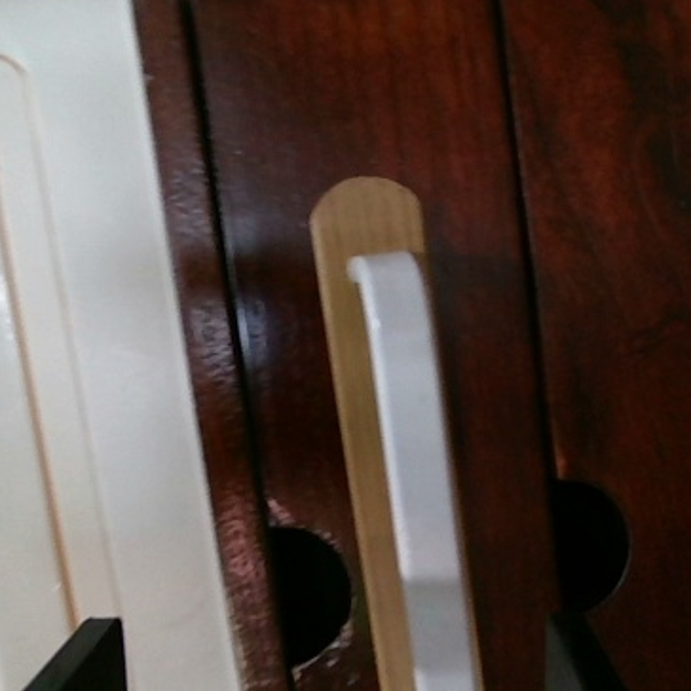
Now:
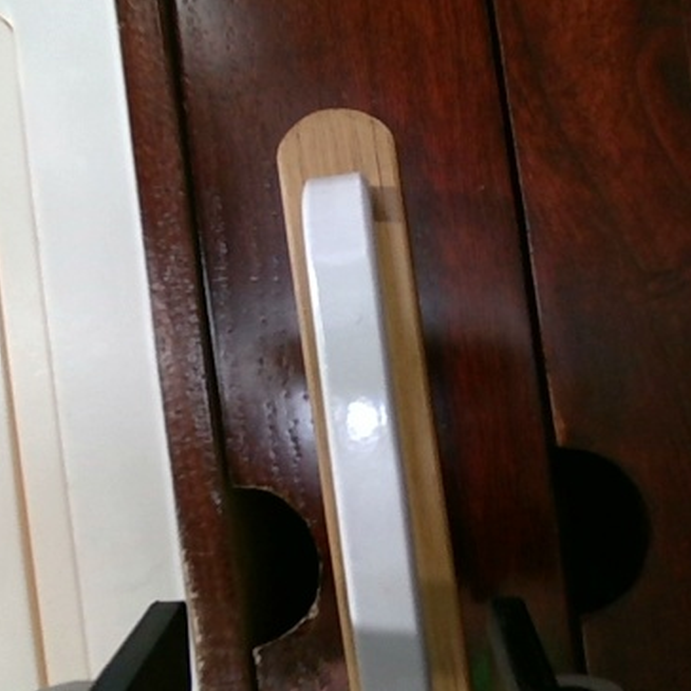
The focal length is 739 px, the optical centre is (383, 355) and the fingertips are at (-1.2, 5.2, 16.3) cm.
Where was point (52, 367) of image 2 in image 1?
[86, 423]
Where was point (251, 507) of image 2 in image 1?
[287, 544]
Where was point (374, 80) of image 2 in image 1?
[401, 147]
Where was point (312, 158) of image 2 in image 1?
[346, 224]
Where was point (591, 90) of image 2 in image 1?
[593, 167]
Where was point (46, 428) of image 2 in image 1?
[83, 483]
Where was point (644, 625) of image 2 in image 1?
[621, 620]
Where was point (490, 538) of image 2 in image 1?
[499, 558]
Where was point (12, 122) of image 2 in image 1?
[29, 174]
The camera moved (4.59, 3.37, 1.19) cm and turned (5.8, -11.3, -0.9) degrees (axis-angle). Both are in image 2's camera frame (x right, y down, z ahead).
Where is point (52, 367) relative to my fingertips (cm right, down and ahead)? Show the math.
Match in image 1: (86, 423)
Lens distortion: small
Corrected for the turn = (86, 423) rotated by (-5.8, 11.3, 0.9) degrees = (240, 490)
Parallax in x = 240 - 52 = 188 px
Pixels from centre = 240 - 383 = -143 px
Depth = (focal length · move right - pixels from centre · move ahead) / parallax = (739 · 4.59 - (-143) · 1.19) / 188 = (3392.01 - (-170.17)) / 188 = 3562.18 / 188 = 18.9 cm
Right of the camera = (x - centre x) · depth / focal length = (52 - 383) · 18.9 / 739 = -8.5 cm
Down from the camera = (y - centre y) · depth / focal length = (367 - 355) · 18.9 / 739 = 0.3 cm
Offset = (right, down, depth) - fingertips = (-8.5, 0.3, 18.9) - (-1.2, 5.2, 16.3) = (-7.3, -4.9, 2.6) cm
Would the fingertips close on that exact spot? no
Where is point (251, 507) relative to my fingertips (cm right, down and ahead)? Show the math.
Match in image 1: (287, 544)
Lens distortion: small
Corrected for the turn = (287, 544) rotated by (-5.8, 11.3, 0.9) degrees = (429, 624)
Parallax in x = 429 - 251 = 178 px
Pixels from centre = 429 - 383 = 46 px
Depth = (focal length · move right - pixels from centre · move ahead) / parallax = (739 · 4.59 - 46 · 1.19) / 178 = (3392.01 - 54.74) / 178 = 3337.27 / 178 = 18.7 cm
Right of the camera = (x - centre x) · depth / focal length = (251 - 383) · 18.7 / 739 = -3.3 cm
Down from the camera = (y - centre y) · depth / focal length = (507 - 355) · 18.7 / 739 = 3.8 cm
Offset = (right, down, depth) - fingertips = (-3.3, 3.8, 18.7) - (-1.2, 5.2, 16.3) = (-2.1, -1.4, 2.4) cm
Would the fingertips close on that exact spot? no
